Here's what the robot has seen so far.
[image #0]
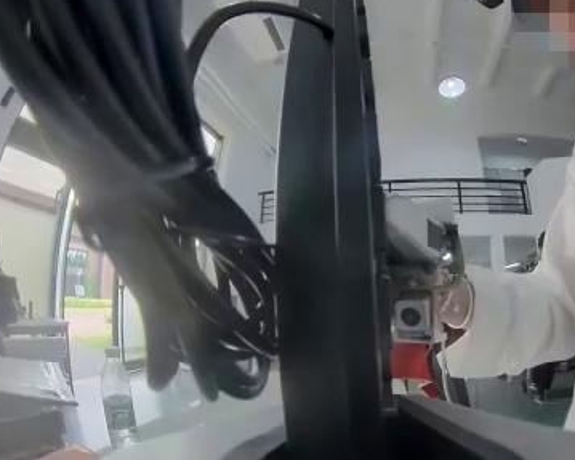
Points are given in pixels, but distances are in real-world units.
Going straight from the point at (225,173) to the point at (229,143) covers 0.73 m.
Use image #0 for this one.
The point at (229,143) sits 5.35 m from the camera.
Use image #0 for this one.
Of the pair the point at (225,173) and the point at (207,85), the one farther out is the point at (225,173).
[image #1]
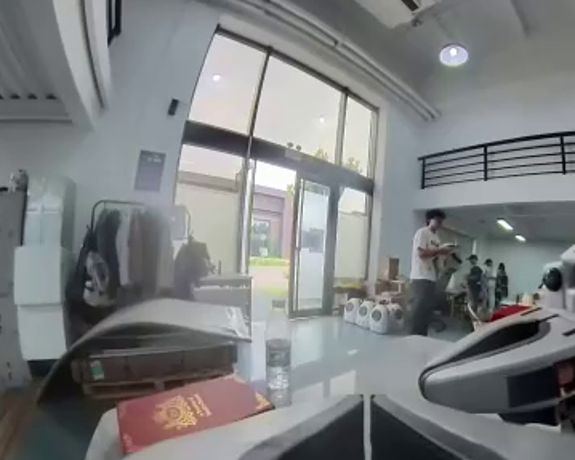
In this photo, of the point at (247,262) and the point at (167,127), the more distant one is the point at (247,262).
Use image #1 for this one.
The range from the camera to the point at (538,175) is 2.75 m.
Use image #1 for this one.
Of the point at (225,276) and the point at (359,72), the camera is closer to the point at (225,276).
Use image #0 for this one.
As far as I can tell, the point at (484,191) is 4.26 m from the camera.
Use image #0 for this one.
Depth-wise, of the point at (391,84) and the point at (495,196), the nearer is the point at (495,196).
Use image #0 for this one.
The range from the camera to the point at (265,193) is 6.18 m.
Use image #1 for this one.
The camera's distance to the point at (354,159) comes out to 4.69 m.
